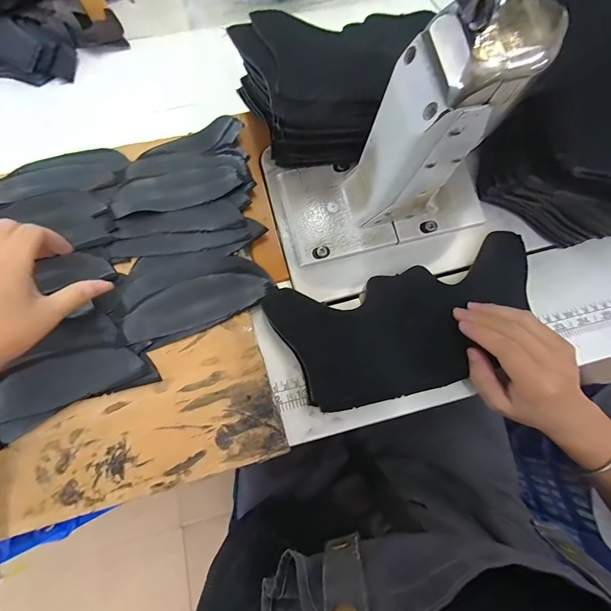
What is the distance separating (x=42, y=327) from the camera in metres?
0.250

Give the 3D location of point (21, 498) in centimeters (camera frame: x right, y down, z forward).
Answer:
(-22.9, 15.6, 26.0)

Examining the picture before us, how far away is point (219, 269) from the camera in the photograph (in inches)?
12.39

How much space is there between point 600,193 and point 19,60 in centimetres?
63.9

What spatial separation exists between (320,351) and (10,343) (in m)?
0.231

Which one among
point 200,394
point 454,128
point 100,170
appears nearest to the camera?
point 454,128

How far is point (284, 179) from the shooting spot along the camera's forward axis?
1.069 feet

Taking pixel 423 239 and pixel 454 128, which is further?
pixel 423 239

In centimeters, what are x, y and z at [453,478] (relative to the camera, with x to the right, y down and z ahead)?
(19.2, 22.5, 41.7)

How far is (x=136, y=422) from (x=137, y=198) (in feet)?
0.730

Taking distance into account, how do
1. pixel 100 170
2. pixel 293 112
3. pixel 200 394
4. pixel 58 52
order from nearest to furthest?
pixel 293 112, pixel 200 394, pixel 100 170, pixel 58 52

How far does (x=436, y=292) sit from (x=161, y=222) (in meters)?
0.283

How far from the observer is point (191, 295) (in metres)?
0.309

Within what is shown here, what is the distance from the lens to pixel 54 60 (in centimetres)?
40.0

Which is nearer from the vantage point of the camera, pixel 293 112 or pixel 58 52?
pixel 293 112

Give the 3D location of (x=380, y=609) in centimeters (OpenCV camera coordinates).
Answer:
(4.6, 18.7, 19.8)

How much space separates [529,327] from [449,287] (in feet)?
0.246

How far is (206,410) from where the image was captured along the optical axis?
27.9 centimetres

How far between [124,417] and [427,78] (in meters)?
0.333

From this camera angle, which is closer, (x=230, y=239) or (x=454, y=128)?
(x=454, y=128)

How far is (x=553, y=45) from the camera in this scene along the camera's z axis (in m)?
0.162

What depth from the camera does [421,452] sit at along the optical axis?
1.396 ft

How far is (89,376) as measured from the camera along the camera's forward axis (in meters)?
0.284
